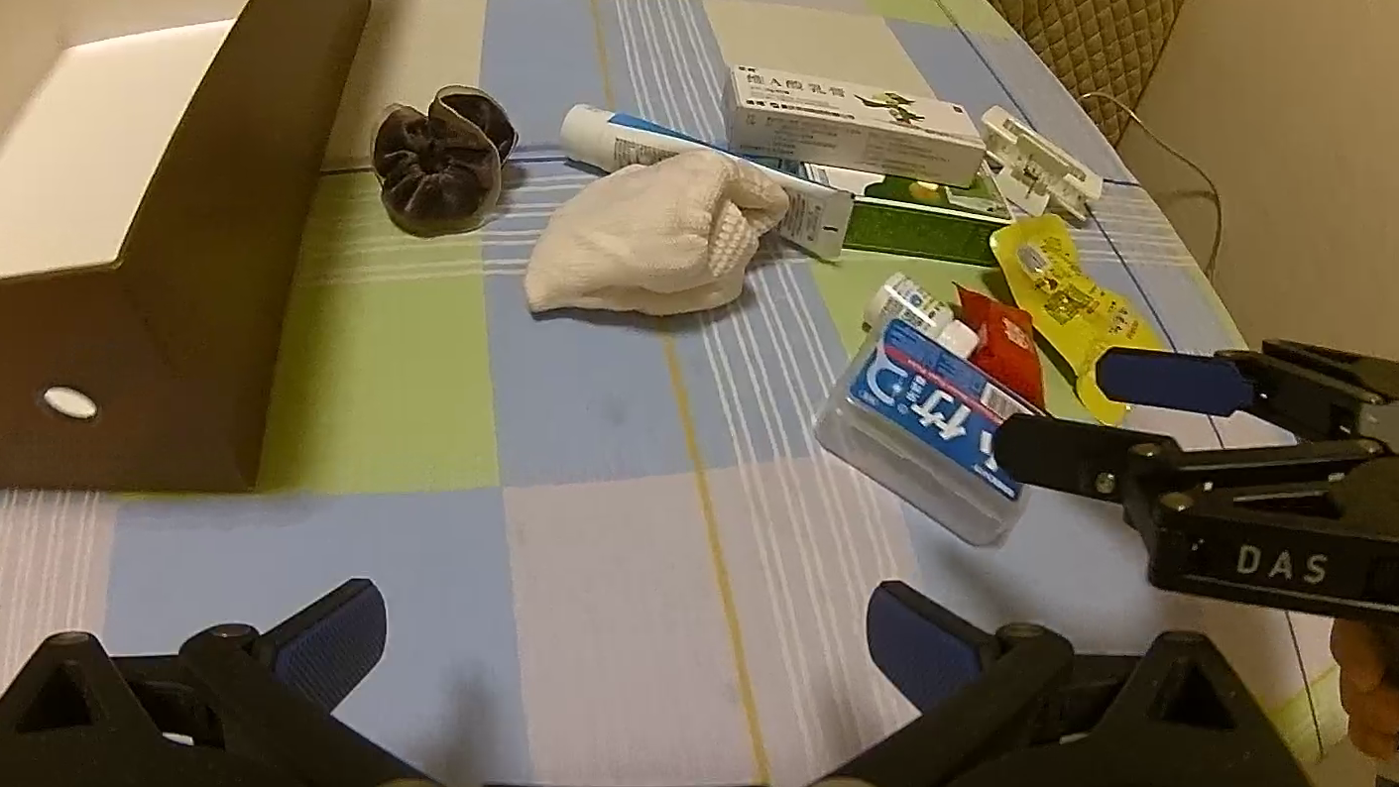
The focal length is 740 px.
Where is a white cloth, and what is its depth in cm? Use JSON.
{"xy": [654, 241], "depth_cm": 24.9}
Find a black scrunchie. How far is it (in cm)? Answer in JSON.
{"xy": [439, 160], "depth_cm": 28.8}
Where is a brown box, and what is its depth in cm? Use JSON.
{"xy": [87, 151], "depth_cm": 30.3}
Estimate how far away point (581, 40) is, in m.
0.39
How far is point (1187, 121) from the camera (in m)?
0.71
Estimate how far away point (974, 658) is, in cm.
9.1
